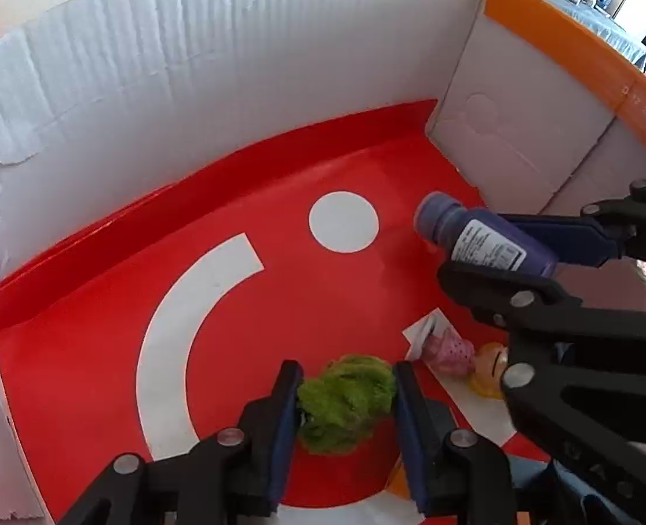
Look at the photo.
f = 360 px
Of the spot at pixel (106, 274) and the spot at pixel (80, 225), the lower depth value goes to the spot at pixel (80, 225).
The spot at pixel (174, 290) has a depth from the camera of 138 mm.
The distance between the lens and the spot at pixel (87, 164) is 101 mm.
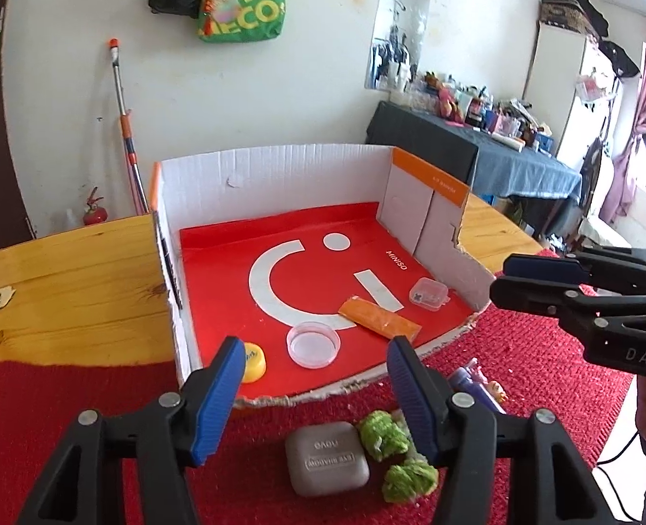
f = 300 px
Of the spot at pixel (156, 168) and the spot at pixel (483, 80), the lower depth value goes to the spot at pixel (156, 168).
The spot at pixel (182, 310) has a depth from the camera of 253 mm.
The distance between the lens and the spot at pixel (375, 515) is 139 mm.
